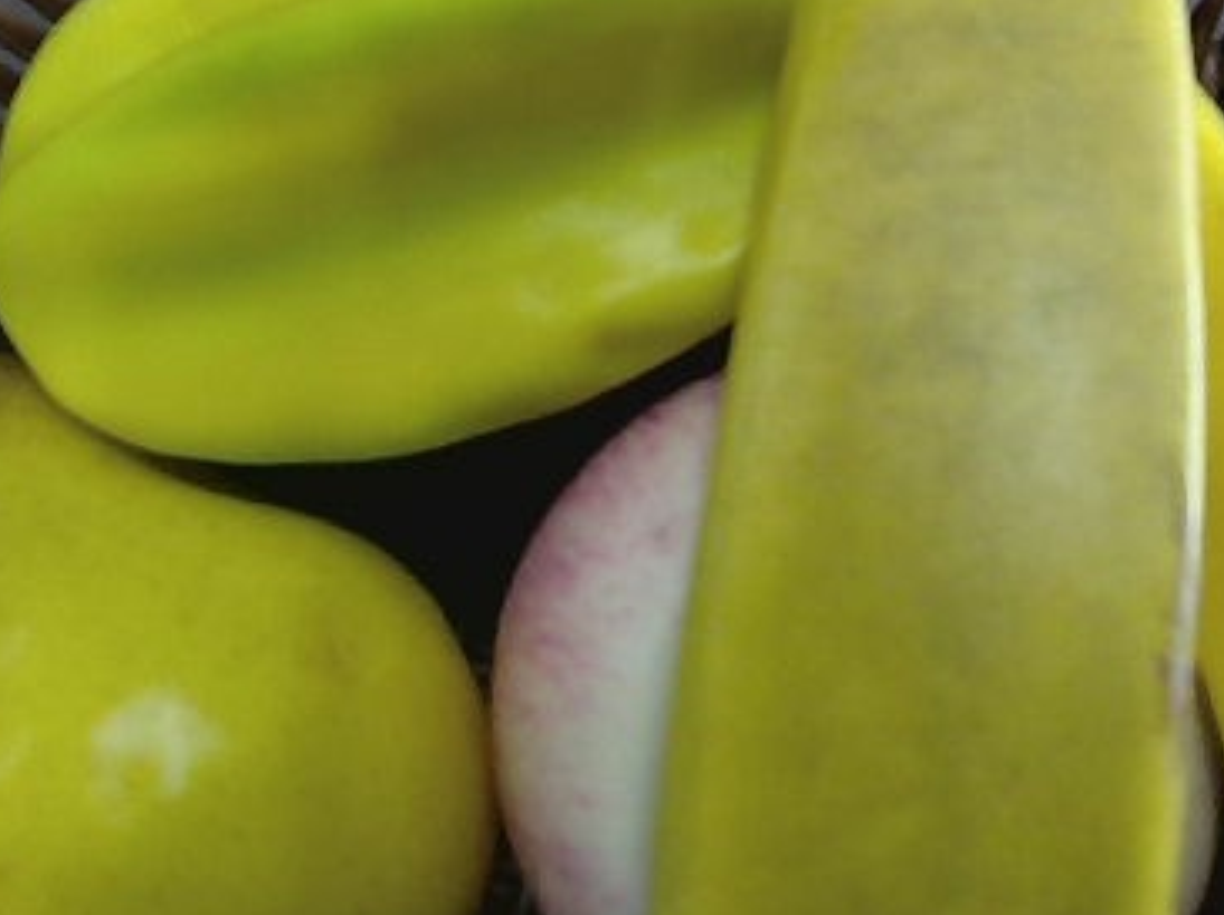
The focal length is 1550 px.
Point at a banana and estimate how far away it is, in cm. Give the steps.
Location: (917, 856)
Edges: (725, 416), (1197, 449)
Size in the image = sqrt((1197 - 725)**2 + (449 - 416)**2) = 473 px
True size ~ 2.9 cm
Distance from the camera = focal length * true size / size in the image = 1550 * 2.9 / 473 = 9.5 cm
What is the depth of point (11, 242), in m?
0.167
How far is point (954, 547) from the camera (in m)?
0.092
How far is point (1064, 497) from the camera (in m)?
0.092
